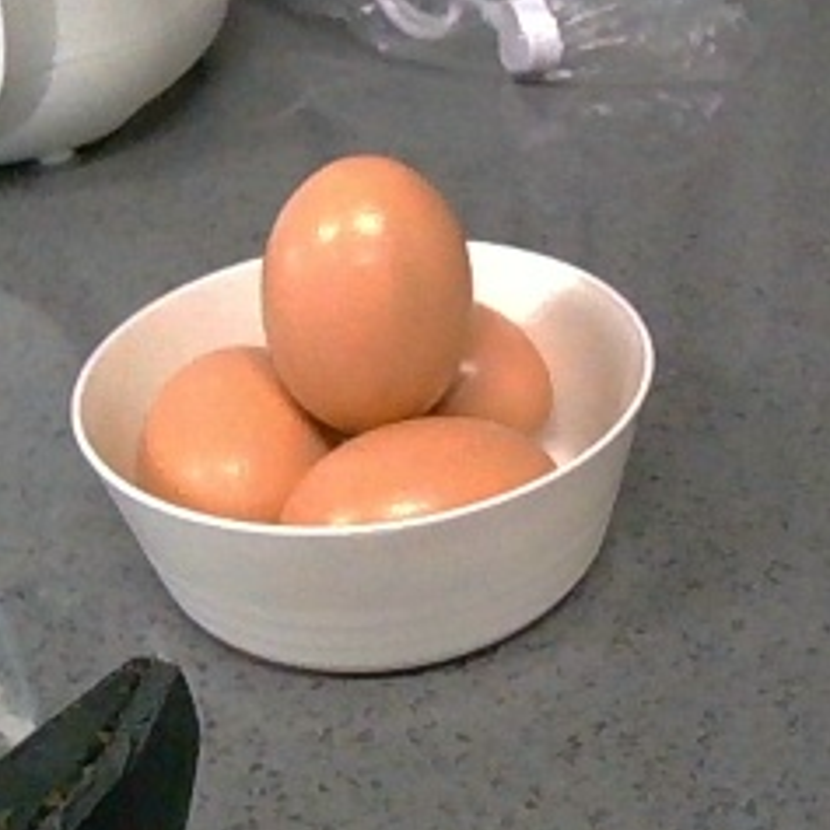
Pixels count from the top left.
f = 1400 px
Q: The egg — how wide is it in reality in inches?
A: Approx. 1.7 inches
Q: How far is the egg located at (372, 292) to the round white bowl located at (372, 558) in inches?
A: Approx. 2.1 inches
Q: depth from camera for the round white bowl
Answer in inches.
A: Approx. 9.7 inches
